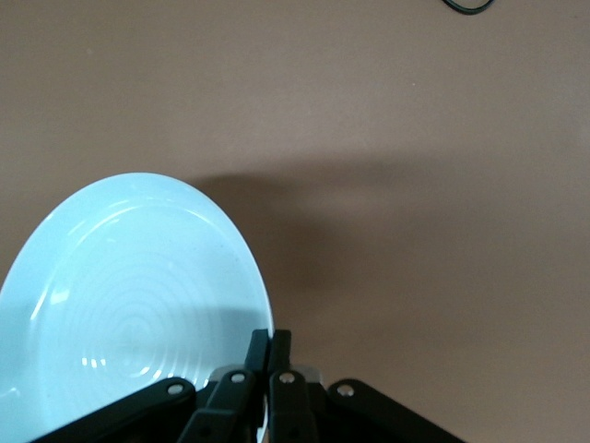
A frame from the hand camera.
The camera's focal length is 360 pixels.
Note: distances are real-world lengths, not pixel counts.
Input: Work out how far pixel <297, 101> is from pixel <123, 294>. Roughly is fine. Say it as you would aloud.
Output: Twenty centimetres.
Input: Pixel <55, 89> — depth? Roughly is fine. Say it as you would aloud.
Output: Thirty-one centimetres.
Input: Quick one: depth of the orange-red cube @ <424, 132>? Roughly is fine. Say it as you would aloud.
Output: Not visible.
Input: How far away does the plate @ <128, 296> sit from the point where this was shot? Roughly is fine. Say it as you would aloud.
Output: Twenty centimetres.
